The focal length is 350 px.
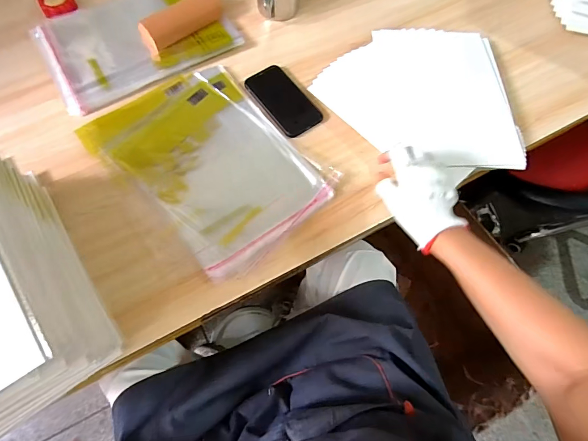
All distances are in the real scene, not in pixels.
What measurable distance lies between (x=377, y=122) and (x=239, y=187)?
0.262 m

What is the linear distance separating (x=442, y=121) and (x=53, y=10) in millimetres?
740

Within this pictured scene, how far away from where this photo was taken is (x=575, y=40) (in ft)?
2.308

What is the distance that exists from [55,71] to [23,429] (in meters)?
1.139

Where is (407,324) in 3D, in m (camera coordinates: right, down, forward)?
(0.178, 0.165, 0.565)

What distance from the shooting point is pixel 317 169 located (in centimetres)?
56.9

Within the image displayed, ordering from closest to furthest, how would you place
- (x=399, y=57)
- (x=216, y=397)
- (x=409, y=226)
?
1. (x=409, y=226)
2. (x=216, y=397)
3. (x=399, y=57)

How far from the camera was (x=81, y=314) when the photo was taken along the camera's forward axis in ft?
1.303

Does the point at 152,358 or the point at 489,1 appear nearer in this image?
the point at 152,358

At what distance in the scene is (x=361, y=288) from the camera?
0.608 m

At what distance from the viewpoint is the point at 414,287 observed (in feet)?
4.309

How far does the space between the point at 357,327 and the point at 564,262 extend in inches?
49.73

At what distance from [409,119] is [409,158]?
17.2cm

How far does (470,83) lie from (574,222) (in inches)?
42.54

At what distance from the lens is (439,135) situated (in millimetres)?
584

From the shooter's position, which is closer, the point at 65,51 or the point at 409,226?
the point at 409,226

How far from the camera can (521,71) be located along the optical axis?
2.190 ft

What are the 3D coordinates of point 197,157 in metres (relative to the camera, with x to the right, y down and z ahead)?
(-0.163, -0.106, 0.579)

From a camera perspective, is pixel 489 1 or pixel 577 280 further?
pixel 577 280

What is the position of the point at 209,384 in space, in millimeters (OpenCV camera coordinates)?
(-128, 245, 518)

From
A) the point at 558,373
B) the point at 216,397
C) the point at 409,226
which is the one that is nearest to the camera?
the point at 558,373

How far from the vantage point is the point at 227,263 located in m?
0.507

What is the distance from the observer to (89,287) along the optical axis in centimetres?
46.7
